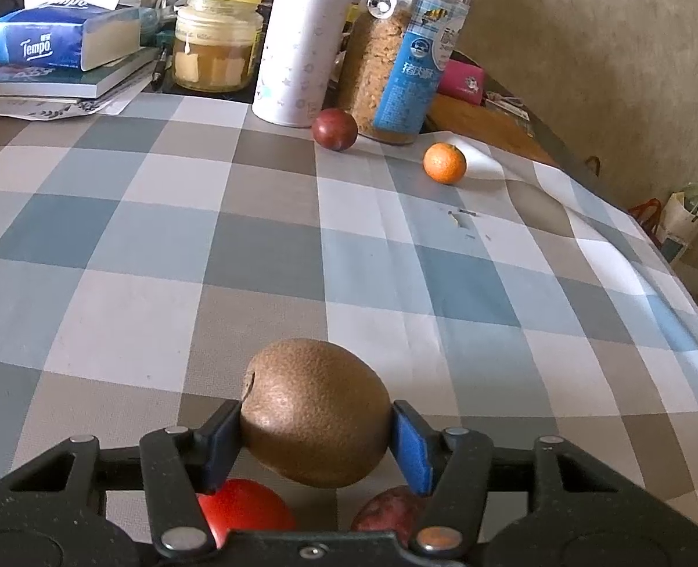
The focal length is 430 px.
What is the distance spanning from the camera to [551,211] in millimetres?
389

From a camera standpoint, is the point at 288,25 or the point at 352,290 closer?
the point at 352,290

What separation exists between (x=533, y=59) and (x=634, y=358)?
1.49m

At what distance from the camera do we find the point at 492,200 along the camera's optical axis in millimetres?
376

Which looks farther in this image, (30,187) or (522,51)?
(522,51)

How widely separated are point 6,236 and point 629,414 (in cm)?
39.5

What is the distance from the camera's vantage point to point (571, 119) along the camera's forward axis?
1.52m

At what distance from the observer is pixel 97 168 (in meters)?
0.25

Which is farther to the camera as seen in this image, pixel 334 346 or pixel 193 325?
pixel 193 325

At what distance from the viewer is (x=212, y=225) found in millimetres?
242

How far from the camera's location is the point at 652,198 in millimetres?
1788

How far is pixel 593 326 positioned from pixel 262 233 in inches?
9.52

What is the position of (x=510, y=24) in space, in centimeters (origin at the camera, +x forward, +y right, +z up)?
(127.2, 59.2, 92.5)

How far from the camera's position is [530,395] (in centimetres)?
21.6

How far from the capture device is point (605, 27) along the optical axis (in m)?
1.25

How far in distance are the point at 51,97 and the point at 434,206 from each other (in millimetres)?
361

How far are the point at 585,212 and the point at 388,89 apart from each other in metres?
0.27

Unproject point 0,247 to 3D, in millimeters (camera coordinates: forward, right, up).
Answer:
(182, -190, 24)

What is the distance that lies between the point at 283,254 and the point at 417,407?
0.11m

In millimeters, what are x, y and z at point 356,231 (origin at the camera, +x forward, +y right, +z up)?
(275, 5, 33)

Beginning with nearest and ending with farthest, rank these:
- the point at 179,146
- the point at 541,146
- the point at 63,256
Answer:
the point at 63,256, the point at 179,146, the point at 541,146

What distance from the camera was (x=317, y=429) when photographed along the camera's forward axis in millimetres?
119

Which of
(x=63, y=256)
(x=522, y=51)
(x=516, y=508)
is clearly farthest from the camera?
(x=522, y=51)
